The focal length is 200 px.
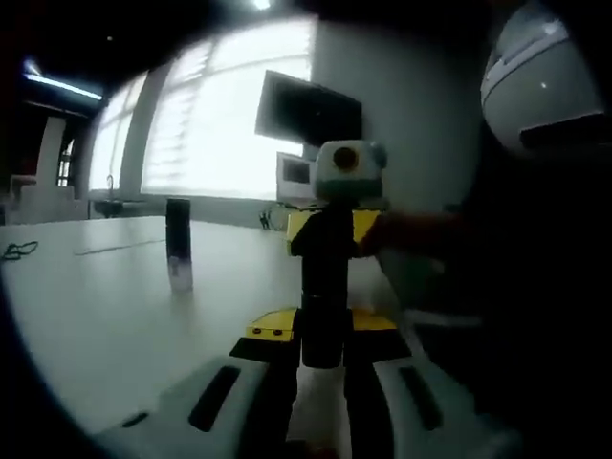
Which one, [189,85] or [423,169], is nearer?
[423,169]

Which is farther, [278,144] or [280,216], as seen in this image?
[278,144]

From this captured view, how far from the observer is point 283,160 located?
977 mm

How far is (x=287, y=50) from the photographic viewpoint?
126.4cm

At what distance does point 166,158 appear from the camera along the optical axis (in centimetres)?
145.9

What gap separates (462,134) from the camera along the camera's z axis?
1.015 metres

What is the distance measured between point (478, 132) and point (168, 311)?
5.641 ft

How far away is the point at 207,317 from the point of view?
0.573 ft

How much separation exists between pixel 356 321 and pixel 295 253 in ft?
0.165

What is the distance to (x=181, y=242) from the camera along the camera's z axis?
220 mm

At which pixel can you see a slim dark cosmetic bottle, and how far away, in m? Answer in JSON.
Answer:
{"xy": [323, 319], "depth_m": 0.109}

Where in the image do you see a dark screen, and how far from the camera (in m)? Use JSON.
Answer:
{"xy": [307, 111], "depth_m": 0.936}

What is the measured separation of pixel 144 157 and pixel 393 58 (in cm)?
246.3

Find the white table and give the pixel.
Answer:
(105, 316)

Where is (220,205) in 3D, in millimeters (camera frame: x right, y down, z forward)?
(-678, -124, 1376)

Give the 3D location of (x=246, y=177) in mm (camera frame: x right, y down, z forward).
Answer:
(-466, -309, 1339)

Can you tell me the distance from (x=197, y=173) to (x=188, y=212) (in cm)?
145.1

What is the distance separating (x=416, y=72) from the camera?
1047 millimetres

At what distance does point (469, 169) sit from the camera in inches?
40.30

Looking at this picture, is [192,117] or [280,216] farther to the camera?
[192,117]
